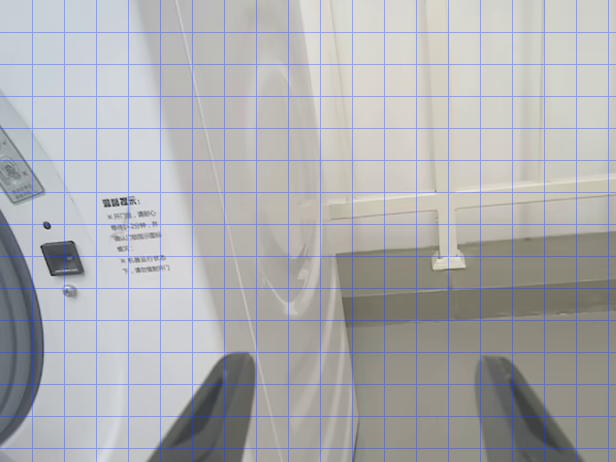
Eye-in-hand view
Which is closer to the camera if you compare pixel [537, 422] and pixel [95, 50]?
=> Pixel [537, 422].
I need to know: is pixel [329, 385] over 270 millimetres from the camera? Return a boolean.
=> True
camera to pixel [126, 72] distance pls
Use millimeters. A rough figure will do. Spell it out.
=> Three hundred four millimetres.
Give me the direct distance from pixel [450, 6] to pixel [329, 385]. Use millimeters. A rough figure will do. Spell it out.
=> Eight hundred sixty-two millimetres.
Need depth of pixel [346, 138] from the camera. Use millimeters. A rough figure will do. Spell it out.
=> One thousand two hundred seventy-one millimetres.
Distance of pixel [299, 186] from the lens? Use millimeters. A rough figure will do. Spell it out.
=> Five hundred ninety-nine millimetres.
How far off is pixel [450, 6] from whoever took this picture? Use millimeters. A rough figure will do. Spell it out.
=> One thousand one hundred eighty-four millimetres.
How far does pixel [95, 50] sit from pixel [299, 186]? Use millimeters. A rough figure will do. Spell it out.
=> Three hundred fourteen millimetres.
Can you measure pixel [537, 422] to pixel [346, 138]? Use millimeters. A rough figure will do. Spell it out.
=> One thousand two hundred seven millimetres.
